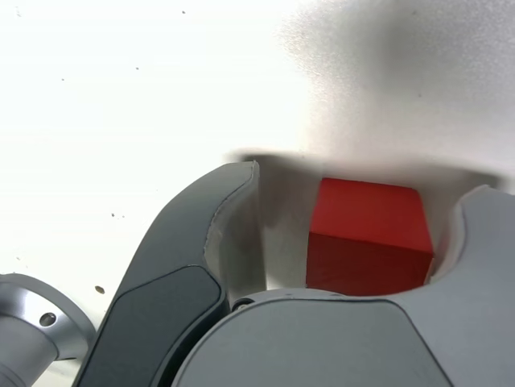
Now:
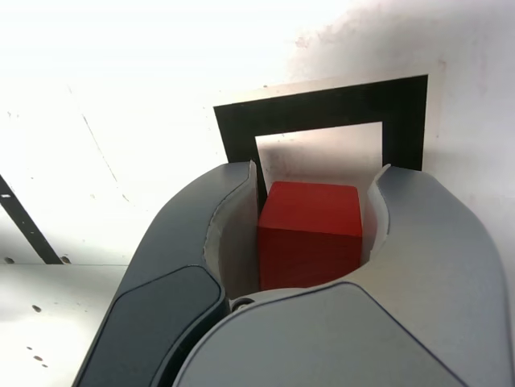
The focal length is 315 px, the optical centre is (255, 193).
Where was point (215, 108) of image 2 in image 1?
out of view
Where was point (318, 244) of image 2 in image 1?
moved
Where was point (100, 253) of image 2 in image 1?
out of view
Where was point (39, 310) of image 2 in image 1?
out of view
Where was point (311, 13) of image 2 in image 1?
out of view
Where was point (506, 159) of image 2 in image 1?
out of view
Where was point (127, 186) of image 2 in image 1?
out of view
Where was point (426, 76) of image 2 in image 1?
out of view
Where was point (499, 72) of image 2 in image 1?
out of view
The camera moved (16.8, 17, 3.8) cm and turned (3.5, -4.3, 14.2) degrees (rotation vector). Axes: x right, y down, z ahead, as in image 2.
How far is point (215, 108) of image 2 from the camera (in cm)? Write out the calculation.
Same point in image 1: out of view, so can't triangulate
Depth ≈ 15.8 cm
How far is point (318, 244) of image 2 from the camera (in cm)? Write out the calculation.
Same point in image 1: it moved, so can't triangulate
Depth ≈ 11.9 cm
